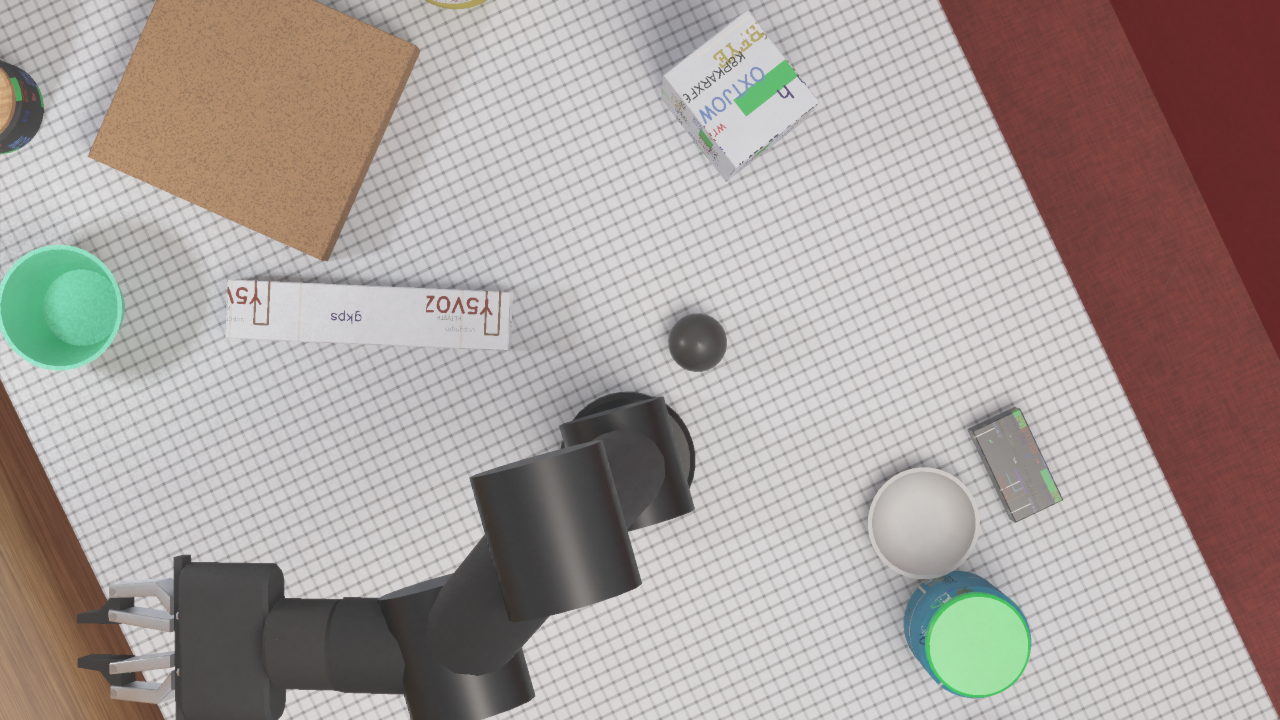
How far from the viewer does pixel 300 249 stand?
6.479 ft

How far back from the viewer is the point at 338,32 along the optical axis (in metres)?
1.97

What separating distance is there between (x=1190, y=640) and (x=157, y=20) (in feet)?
2.87

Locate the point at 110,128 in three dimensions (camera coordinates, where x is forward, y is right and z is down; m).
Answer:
(1.973, -0.378, -0.165)

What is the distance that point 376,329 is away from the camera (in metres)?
1.98

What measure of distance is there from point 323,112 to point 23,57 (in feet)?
0.76

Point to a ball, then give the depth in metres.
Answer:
(697,342), 1.976 metres

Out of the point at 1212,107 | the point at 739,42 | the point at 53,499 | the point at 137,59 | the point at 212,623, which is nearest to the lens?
the point at 212,623

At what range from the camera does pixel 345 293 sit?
6.509ft

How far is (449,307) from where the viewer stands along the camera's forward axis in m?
1.98

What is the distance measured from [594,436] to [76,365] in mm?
372

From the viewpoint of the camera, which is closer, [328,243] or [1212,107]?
[328,243]

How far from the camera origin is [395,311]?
198.4 centimetres

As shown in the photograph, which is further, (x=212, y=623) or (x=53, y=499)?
(x=53, y=499)

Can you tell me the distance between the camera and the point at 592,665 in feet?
6.64

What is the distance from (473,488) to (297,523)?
55.1 centimetres

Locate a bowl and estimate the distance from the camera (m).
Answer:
(923, 523), 2.018 m

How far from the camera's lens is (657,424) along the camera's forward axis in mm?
1888

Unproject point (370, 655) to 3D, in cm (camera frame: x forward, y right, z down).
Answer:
(162.2, -15.8, 17.4)
